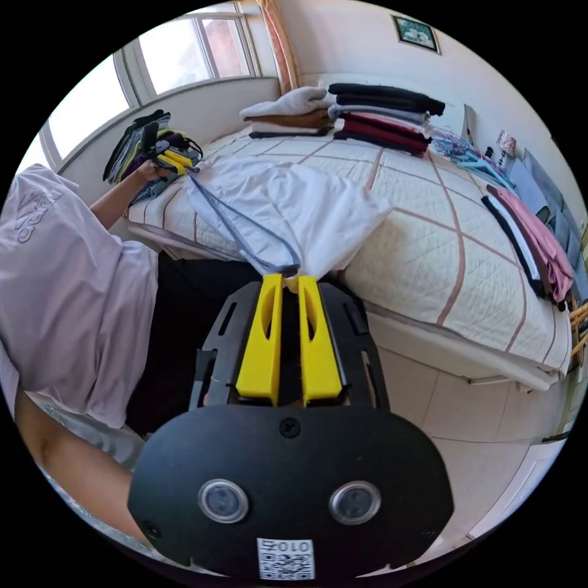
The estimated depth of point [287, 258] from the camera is 0.20 m.
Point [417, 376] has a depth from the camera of 0.55 m.
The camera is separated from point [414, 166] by 0.29 m.
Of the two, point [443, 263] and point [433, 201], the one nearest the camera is point [443, 263].
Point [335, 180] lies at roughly 0.21 m from the camera.
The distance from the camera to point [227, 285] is 0.24 m.
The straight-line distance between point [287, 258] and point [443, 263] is 0.21 m.
